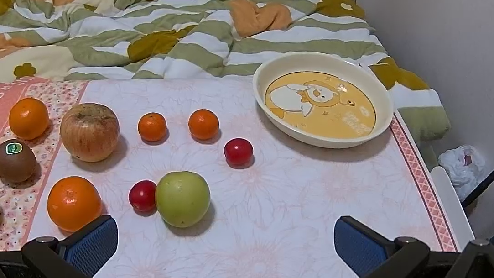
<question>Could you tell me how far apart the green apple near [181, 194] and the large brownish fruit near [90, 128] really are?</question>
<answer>5.2 inches</answer>
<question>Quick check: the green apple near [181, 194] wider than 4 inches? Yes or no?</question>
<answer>No</answer>
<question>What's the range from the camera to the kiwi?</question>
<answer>13.6 inches</answer>
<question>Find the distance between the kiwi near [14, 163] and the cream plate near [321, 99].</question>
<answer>16.5 inches</answer>
